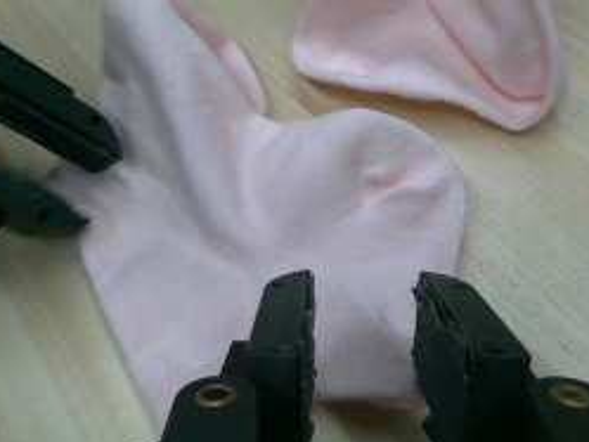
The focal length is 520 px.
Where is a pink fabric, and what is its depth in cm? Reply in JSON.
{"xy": [469, 53], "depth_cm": 15.0}
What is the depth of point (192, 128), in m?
0.13
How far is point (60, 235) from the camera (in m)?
0.15
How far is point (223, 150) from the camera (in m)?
0.13
